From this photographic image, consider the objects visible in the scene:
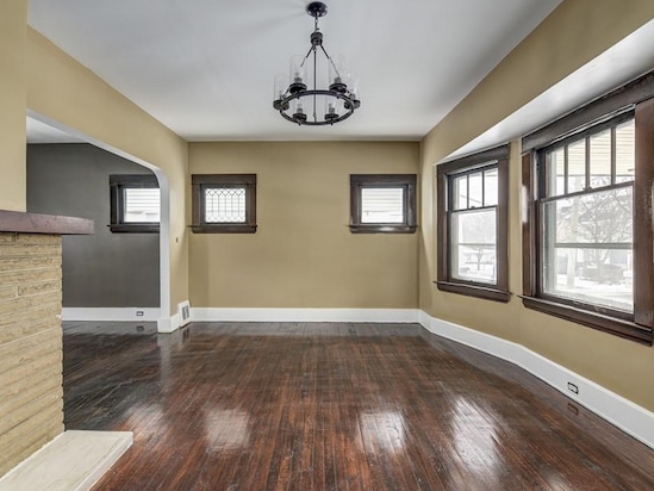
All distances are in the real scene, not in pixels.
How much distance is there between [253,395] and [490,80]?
3.52 m

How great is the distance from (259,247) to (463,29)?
3.87 metres

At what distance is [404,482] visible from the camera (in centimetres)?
191

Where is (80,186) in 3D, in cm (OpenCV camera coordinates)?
(-389, -93, 540)

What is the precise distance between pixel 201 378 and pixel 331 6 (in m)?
3.18

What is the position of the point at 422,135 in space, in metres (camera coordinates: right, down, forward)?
(1.39, -1.62, 5.24)

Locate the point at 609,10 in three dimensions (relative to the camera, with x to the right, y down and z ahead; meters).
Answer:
(1.56, -1.31, 2.02)

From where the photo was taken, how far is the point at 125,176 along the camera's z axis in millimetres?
5379

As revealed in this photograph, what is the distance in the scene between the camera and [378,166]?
550 centimetres

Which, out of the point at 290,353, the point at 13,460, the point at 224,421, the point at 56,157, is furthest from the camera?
the point at 56,157

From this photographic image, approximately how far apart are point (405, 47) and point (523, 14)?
2.65ft

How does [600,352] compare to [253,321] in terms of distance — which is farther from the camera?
[253,321]

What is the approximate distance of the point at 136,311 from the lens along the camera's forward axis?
5451mm

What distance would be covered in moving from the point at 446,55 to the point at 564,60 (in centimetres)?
91

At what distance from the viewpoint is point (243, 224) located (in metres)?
5.47

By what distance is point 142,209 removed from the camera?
17.9 ft

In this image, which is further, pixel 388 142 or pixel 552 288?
pixel 388 142

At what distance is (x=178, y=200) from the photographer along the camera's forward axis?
16.8 ft

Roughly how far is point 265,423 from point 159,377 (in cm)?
140

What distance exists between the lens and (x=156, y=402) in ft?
9.04

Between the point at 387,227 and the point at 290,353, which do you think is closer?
the point at 290,353

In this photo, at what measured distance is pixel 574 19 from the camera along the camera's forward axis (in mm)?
2291

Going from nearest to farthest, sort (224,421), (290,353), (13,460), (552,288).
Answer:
1. (13,460)
2. (224,421)
3. (552,288)
4. (290,353)
